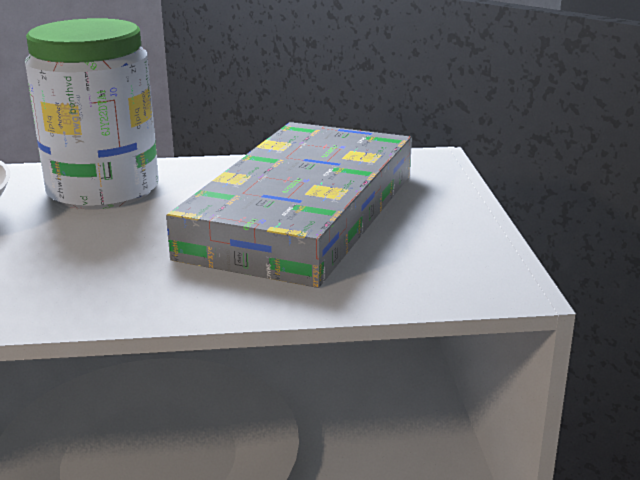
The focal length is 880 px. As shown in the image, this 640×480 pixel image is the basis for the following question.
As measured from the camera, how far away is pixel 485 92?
37.58 inches

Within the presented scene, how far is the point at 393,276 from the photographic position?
563 millimetres

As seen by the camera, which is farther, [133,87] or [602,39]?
[602,39]

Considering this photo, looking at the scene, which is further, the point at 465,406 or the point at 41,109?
the point at 465,406

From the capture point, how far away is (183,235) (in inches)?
22.50

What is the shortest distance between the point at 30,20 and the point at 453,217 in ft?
11.296

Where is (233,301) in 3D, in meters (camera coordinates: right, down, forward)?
(-0.053, 0.038, 0.536)

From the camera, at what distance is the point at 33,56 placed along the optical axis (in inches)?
24.62

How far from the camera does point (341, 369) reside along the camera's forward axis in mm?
816

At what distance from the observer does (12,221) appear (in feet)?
2.114

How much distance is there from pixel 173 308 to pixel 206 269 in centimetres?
5.2

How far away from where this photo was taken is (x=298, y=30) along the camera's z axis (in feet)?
3.639

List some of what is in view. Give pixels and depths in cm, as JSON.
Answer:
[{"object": "jar", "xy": [92, 112], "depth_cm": 62.5}]

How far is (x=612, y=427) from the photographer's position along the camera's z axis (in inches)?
38.94

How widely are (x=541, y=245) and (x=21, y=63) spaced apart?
324.0 cm

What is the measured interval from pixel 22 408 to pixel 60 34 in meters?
0.333

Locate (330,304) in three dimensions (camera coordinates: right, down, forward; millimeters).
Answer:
(6, 39, 531)

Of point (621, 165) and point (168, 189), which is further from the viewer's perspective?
point (621, 165)
